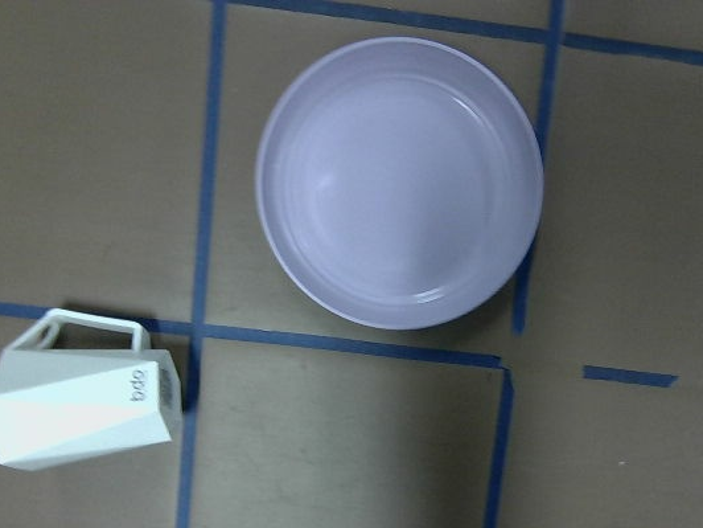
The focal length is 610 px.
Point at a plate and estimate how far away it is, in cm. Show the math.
Position in the image: (399, 168)
Edges: (399, 37), (399, 328)
Apparent span = 328 - 37 = 291 px
Physical span ≈ 20.1 cm
Distance = focal length * physical span / apparent span = 610 * 20.1 / 291 = 42.1 cm
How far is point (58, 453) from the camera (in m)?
0.405
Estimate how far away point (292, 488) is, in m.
0.481
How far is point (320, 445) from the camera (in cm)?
47.7
